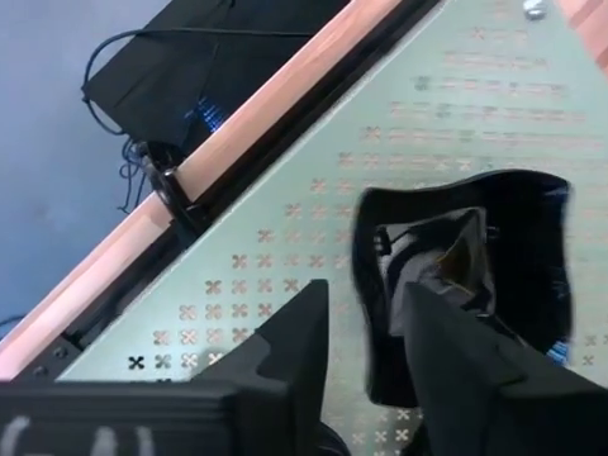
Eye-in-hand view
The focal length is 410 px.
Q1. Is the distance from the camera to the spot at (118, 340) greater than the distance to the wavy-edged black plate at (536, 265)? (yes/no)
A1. Yes.

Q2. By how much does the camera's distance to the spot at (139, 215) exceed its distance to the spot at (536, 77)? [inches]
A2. Approximately 5 inches.

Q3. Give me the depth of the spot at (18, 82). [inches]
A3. About 43 inches.

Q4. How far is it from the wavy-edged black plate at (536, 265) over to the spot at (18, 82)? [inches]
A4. About 51 inches apart.

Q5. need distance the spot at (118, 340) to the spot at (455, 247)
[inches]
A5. Roughly 6 inches in a straight line.

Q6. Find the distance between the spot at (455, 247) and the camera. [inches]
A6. It's 6 inches away.

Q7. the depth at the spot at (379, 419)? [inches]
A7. Around 8 inches.

